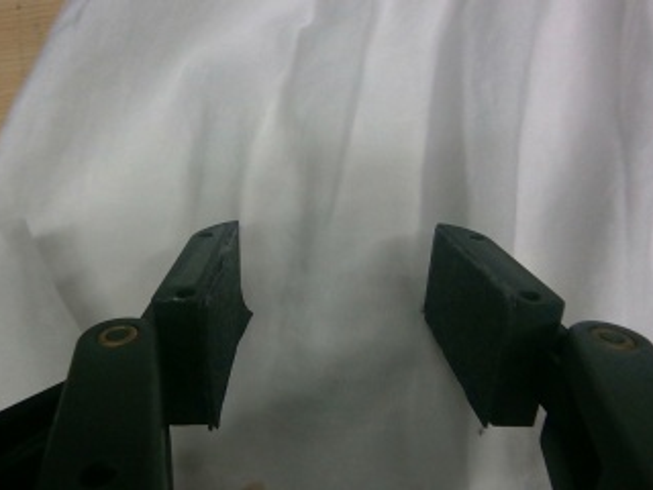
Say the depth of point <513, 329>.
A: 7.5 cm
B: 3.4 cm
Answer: A: 7.5 cm
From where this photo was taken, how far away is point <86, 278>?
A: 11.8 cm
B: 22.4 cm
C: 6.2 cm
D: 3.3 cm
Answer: A: 11.8 cm
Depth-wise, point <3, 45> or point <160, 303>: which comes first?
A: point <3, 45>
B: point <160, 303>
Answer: B: point <160, 303>
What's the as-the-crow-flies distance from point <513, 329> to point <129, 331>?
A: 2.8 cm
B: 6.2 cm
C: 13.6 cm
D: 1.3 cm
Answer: B: 6.2 cm
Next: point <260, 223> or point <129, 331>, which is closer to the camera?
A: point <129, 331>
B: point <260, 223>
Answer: A: point <129, 331>
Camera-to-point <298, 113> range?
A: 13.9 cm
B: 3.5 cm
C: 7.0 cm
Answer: A: 13.9 cm
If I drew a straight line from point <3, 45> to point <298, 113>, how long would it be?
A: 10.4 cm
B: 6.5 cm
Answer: A: 10.4 cm
